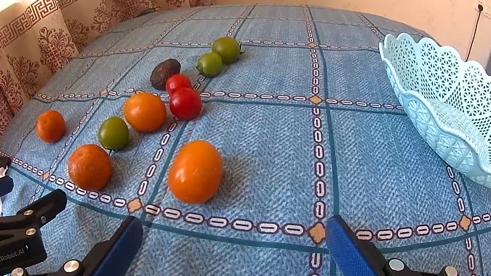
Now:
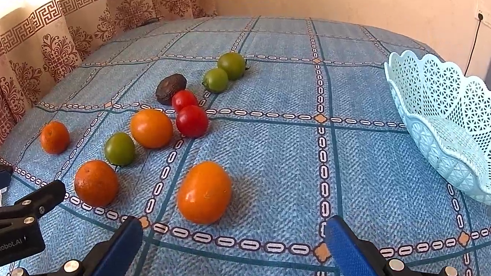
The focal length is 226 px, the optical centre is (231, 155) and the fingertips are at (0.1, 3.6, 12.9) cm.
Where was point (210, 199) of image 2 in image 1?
[200, 177]
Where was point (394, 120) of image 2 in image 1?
[392, 102]
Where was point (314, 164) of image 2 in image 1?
[309, 144]
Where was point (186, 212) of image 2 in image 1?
[176, 191]
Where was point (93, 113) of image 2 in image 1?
[89, 101]
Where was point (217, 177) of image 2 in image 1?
[208, 155]
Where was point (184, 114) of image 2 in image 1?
[177, 97]
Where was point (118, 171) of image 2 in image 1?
[112, 156]
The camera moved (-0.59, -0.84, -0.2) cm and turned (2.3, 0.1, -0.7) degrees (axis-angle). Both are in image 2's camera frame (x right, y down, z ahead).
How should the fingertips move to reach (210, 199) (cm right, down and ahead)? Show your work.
Same point in image 1: (200, 177)
Lens distortion: too large to triangulate
Depth: about 13.1 cm
Right of the camera = (x - centre x) * depth / focal length = (210 - 231) * 13.1 / 226 = -1.2 cm
Down from the camera = (y - centre y) * depth / focal length = (199 - 155) * 13.1 / 226 = 2.6 cm
From the fingertips = (right, down, depth) - fingertips = (-1.2, 2.6, 13.1) - (0.1, 3.6, 12.9) = (-1.3, -1.0, 0.2) cm
Is that point where the fingertips would close? yes
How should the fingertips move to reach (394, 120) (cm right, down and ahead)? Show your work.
Same point in image 1: (392, 102)
Lens distortion: too large to triangulate
Depth: about 19.1 cm
Right of the camera: about 17.3 cm
Down from the camera: about -3.8 cm
From the fingertips = (right, down, depth) - fingertips = (17.3, -3.8, 19.1) - (0.1, 3.6, 12.9) = (17.2, -7.4, 6.2) cm
Is that point where the fingertips would close? no
